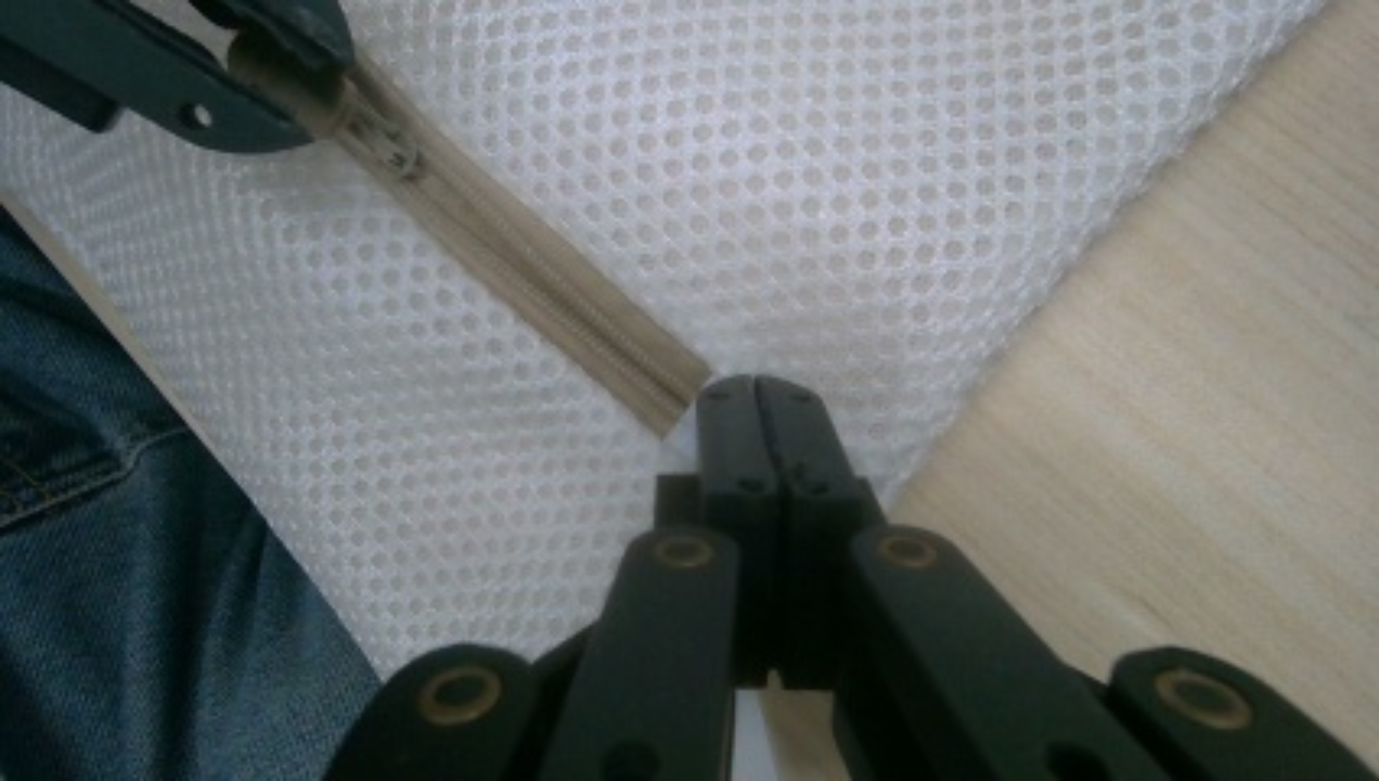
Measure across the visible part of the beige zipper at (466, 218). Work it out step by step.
Real span ≈ 1.4 cm
Edges: (444, 245), (497, 183)
Span in pixels = sqrt((497 - 444)^2 + (245 - 183)^2) = 82 px
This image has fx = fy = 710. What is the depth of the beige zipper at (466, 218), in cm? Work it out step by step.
Distance = focal length * real span / span in pixels = 710 * 1.4 / 82 = 12.1 cm
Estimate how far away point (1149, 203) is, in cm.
10.2
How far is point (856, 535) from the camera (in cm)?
6.7
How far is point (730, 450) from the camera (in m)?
0.076
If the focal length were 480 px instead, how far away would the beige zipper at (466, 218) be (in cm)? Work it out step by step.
Distance = focal length * real span / span in pixels = 480 * 1.4 / 82 = 8.2 cm
